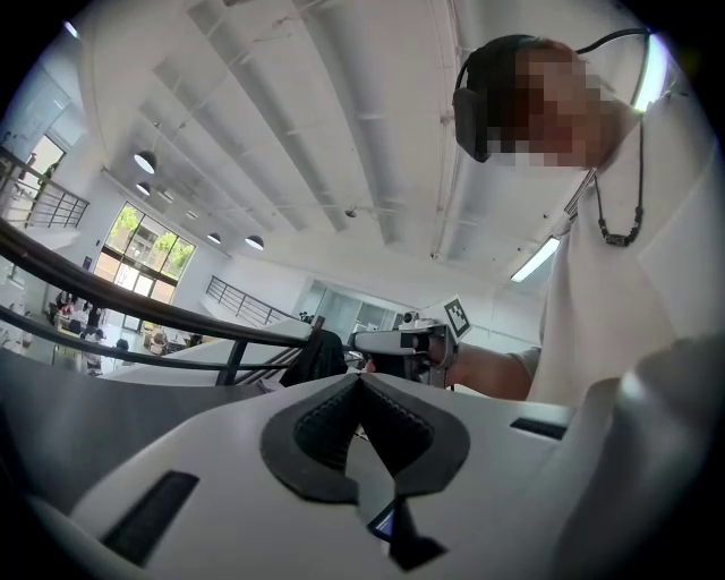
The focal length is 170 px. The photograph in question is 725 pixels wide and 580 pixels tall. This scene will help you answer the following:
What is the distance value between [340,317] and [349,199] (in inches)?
148.08

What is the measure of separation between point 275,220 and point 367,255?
128.47 inches

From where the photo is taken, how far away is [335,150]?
236.1 centimetres

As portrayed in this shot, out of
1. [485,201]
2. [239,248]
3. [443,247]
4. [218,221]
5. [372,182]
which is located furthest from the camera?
[239,248]

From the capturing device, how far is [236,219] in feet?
16.860

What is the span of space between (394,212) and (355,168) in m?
1.098

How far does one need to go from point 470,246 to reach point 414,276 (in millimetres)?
1392

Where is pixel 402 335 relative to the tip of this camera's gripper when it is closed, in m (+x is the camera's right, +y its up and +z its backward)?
(0.048, -0.003, -0.102)

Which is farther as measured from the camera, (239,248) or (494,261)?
(239,248)

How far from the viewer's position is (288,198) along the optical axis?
4.033 m

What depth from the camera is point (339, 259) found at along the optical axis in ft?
15.182

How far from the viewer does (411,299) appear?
3724 millimetres

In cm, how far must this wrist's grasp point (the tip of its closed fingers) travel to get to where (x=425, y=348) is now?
14.7

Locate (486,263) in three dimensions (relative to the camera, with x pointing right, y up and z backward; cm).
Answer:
(269.8, 60.3, -311.9)

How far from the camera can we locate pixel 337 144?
2252 mm

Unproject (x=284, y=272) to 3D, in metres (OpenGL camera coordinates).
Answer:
(-2.317, 0.605, -5.092)

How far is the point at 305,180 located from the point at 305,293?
3038 mm

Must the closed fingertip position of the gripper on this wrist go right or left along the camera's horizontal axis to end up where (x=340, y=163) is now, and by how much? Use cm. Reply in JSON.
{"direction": "left", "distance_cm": 33.8}

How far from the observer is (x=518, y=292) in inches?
115.15

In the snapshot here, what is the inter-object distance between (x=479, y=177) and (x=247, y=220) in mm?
6497

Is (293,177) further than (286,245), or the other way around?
(286,245)

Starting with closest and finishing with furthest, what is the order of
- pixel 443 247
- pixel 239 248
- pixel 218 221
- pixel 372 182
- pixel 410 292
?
pixel 372 182 < pixel 443 247 < pixel 410 292 < pixel 218 221 < pixel 239 248

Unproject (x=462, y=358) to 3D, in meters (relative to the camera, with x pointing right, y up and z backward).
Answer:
(0.169, -0.109, -0.245)

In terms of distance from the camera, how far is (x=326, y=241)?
194.43 inches

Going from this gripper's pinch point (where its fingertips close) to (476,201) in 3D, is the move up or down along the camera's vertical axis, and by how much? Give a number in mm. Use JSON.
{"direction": "up", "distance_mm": 1401}

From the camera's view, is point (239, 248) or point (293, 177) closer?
point (293, 177)

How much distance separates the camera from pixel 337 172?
9.334 feet
